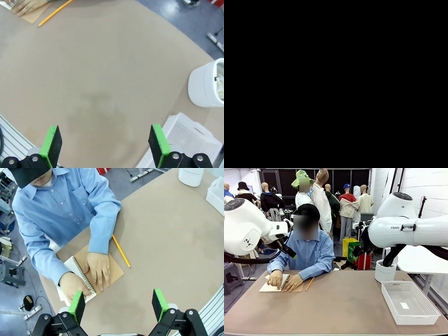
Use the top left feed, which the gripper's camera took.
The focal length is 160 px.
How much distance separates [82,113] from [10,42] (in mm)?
355

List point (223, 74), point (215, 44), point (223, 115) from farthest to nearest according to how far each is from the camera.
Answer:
point (215, 44) → point (223, 115) → point (223, 74)

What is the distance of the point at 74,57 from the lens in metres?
0.470

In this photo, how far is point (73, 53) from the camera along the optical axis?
47.2cm

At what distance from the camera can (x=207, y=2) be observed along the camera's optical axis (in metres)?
1.643

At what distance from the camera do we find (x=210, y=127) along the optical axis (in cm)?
47.6

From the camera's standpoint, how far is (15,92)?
0.437 metres

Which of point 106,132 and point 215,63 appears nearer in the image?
point 215,63

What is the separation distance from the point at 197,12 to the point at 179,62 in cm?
156.1

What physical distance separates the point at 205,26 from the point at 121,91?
1.703 metres

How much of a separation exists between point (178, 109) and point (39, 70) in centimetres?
45.4

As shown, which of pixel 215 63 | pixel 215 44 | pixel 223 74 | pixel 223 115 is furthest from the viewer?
pixel 215 44

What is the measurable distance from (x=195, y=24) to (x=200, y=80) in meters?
1.505

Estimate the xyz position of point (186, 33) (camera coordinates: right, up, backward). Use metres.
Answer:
(0.810, 0.546, -1.522)

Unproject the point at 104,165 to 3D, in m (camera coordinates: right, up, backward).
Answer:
(-0.022, -0.242, -0.430)

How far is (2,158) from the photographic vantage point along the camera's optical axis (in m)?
0.523

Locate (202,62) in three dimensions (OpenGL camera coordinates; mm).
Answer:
(332, 77, -509)

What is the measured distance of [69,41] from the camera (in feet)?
1.563

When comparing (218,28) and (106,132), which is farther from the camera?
(218,28)

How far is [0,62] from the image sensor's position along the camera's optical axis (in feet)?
1.462

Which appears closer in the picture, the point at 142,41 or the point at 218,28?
the point at 142,41

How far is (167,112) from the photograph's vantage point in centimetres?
47.0

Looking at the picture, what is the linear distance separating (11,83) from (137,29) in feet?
1.487
